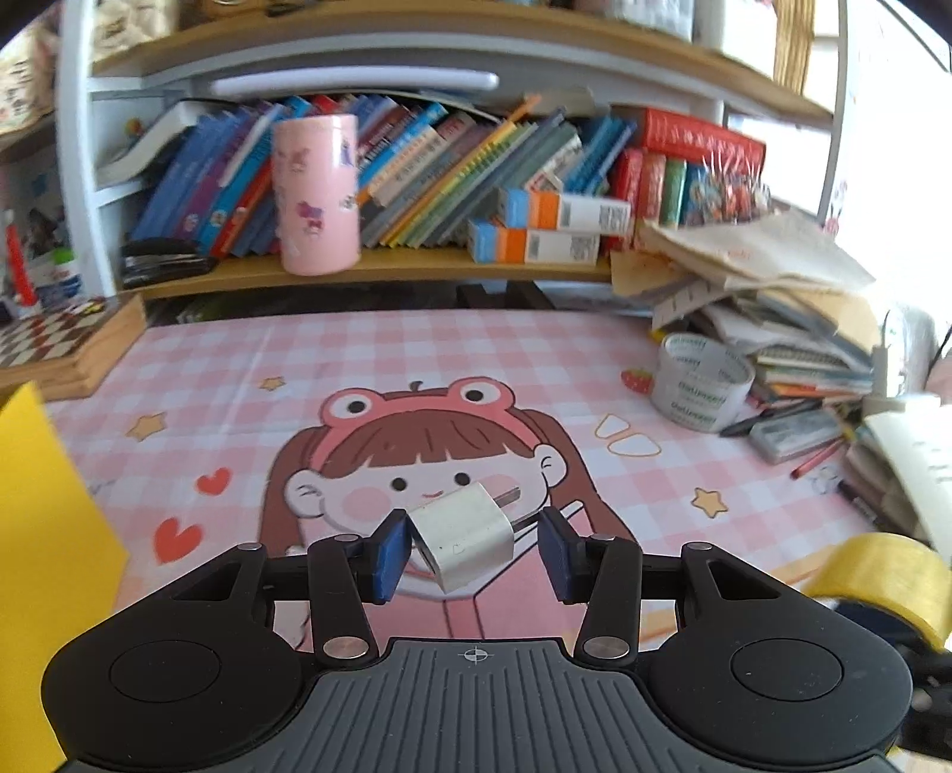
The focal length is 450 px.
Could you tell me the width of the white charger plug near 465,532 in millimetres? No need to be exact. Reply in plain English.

It's about 28 mm across.

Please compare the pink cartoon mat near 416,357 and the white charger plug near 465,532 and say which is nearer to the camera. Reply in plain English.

The white charger plug is the nearer one.

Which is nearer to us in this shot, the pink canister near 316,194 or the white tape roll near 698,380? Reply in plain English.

I'd say the white tape roll.

